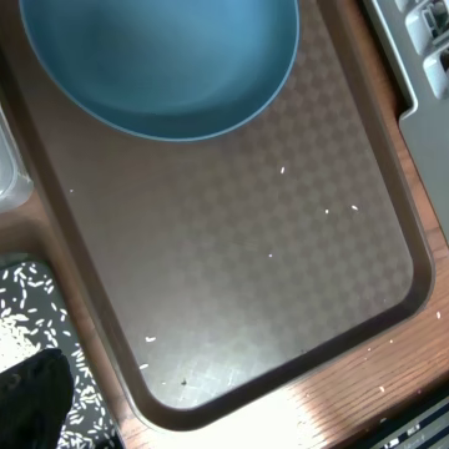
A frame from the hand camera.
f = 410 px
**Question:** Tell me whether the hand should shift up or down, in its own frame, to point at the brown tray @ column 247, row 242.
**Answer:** down

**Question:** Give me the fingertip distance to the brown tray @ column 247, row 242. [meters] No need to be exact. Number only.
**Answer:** 0.26

